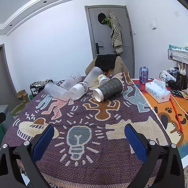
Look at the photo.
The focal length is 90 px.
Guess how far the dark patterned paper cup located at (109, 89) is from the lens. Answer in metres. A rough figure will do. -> 0.39
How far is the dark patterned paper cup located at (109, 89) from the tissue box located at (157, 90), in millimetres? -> 243
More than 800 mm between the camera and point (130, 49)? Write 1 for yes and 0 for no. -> 1
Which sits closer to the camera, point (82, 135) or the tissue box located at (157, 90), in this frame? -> point (82, 135)
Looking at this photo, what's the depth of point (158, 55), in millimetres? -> 844
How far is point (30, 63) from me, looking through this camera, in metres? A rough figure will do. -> 1.73
